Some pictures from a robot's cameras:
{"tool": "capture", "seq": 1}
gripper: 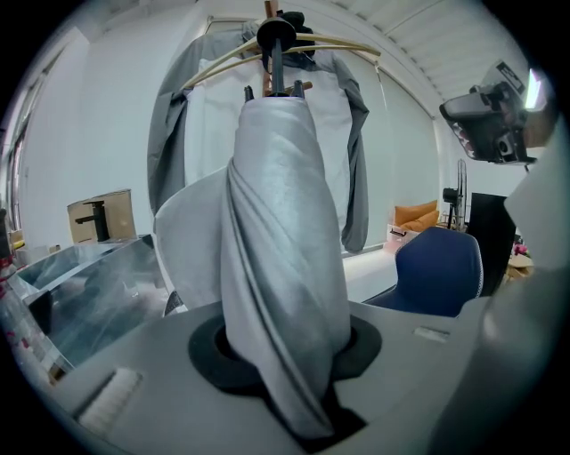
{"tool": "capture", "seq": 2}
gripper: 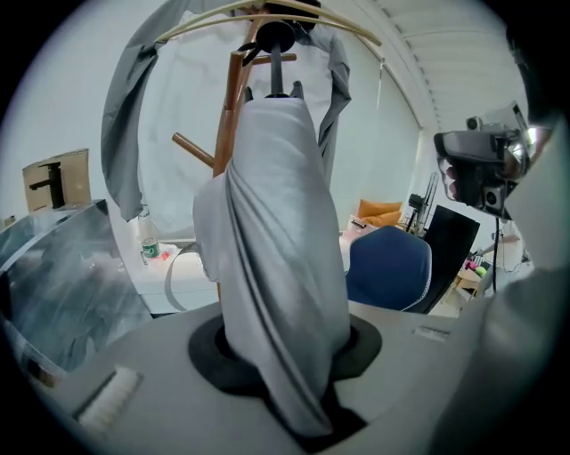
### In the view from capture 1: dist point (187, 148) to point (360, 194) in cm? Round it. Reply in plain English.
Point (360, 194) lies at a distance from point (187, 148) of about 42 cm.

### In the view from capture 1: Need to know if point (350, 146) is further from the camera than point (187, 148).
Yes.

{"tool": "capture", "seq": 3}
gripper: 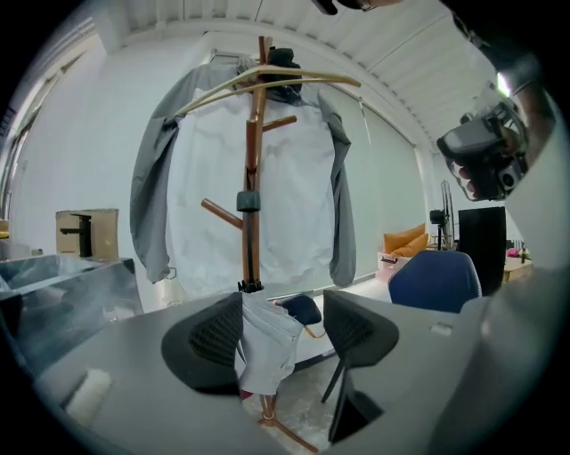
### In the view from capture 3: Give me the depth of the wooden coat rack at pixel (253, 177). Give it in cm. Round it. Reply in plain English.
The distance between the lens and the wooden coat rack at pixel (253, 177) is 24 cm.

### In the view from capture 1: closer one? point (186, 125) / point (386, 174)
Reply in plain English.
From the camera's viewpoint, the closer of point (186, 125) and point (386, 174) is point (186, 125).

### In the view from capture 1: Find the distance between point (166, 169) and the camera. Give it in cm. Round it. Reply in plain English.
From where the picture was taken, point (166, 169) is about 21 cm away.

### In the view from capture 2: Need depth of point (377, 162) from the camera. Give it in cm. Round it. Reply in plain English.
By my estimate, point (377, 162) is 122 cm from the camera.

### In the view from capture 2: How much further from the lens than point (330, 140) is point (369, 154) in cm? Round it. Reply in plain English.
Measured from the camera, point (369, 154) sits behind point (330, 140) by 83 cm.

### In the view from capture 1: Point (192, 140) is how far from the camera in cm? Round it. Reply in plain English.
The distance from the camera to point (192, 140) is 21 cm.

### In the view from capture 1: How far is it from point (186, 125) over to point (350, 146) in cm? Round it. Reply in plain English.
Point (350, 146) lies at a distance from point (186, 125) of about 39 cm.

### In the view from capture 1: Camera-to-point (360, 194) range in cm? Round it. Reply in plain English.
The scene depth at point (360, 194) is 33 cm.

